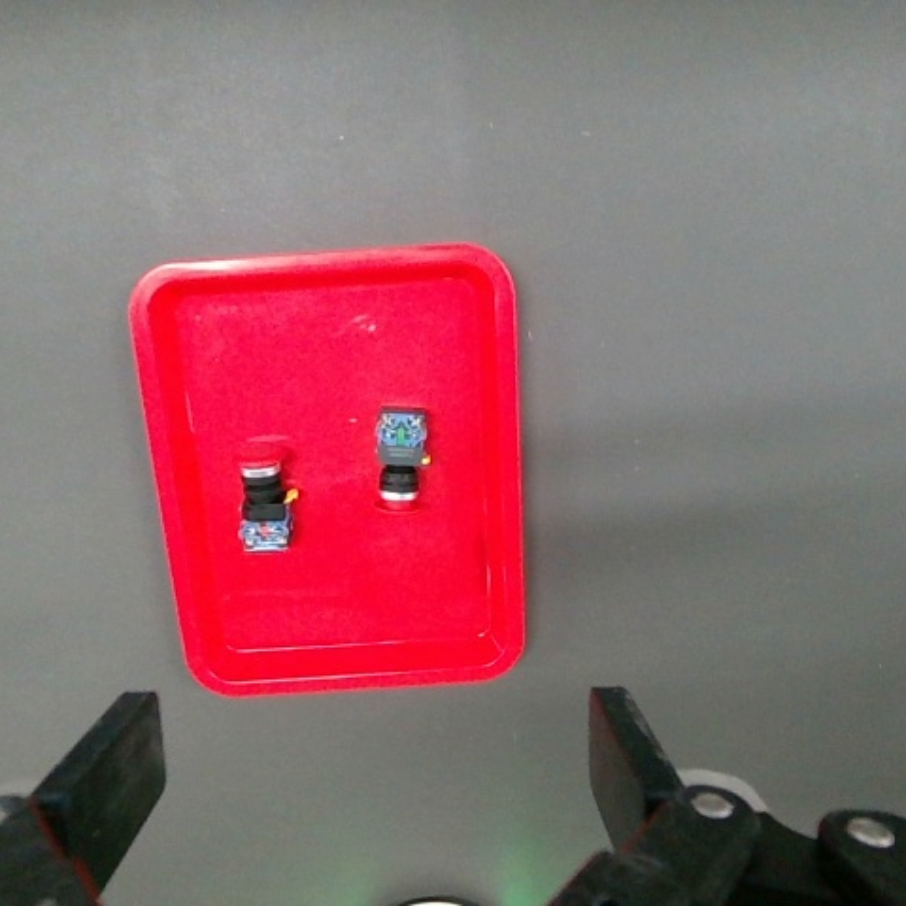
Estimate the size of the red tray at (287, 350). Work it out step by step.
Real size ≈ 33.3 cm
Edge pixels: (319, 253), (348, 688)
Size in pixels = √((348 - 319)² + (688 - 253)²) = 436 px
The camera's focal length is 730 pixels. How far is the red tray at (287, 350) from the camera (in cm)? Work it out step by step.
Distance from the camera = focal length · real size / size in pixels = 730 · 33.3 / 436 = 55.8 cm
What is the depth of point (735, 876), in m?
0.092
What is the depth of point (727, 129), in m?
0.501
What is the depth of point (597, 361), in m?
0.543
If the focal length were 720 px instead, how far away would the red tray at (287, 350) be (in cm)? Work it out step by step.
Distance from the camera = focal length · real size / size in pixels = 720 · 33.3 / 436 = 55.0 cm
